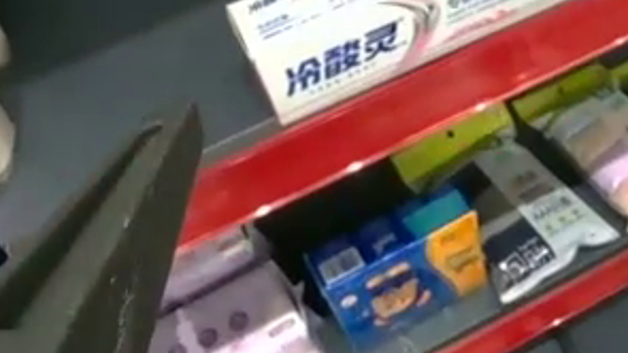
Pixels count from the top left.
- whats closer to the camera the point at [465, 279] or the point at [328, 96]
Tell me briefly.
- the point at [328, 96]
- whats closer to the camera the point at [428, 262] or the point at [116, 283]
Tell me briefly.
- the point at [116, 283]
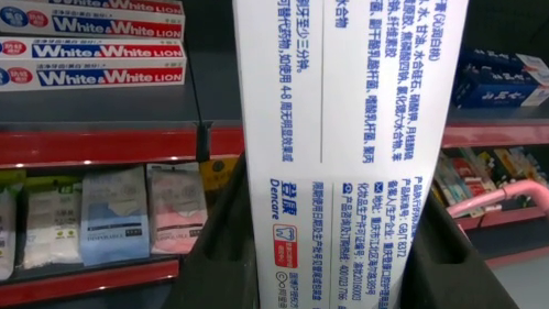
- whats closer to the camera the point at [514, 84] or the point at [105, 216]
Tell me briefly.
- the point at [514, 84]
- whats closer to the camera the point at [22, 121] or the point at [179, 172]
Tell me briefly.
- the point at [22, 121]
